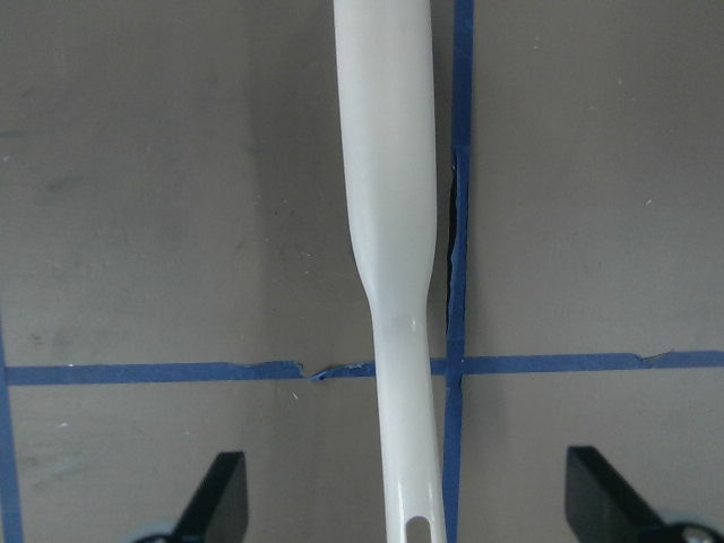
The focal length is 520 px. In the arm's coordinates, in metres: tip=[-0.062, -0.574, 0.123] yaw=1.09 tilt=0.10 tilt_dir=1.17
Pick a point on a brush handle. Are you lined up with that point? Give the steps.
Brush handle: at (382, 34)
Going straight down, the gripper lands at: (379, 399)
Error right in the image: about 0.003 m
Error up in the image: about 0.147 m
Image right, in the arm's axes = (cos(yaw), sin(yaw)) = (cos(1.09), sin(1.09)) = (0.462, 0.887)
Image up, in the arm's axes = (-sin(yaw), cos(yaw)) = (-0.887, 0.462)
Move = error right * image right + error up * image up = 0.003 * (0.462, 0.887) + 0.147 * (-0.887, 0.462) = (-0.129, 0.071) m
Goal = tip + move = (-0.062, -0.574) + (-0.129, 0.071) = (-0.191, -0.503) m
Length of the move = sqrt((-0.129)^2 + 0.071^2) = 0.147 m
Lined up (within 0.02 m)? 0.147 >= 0.02, so no
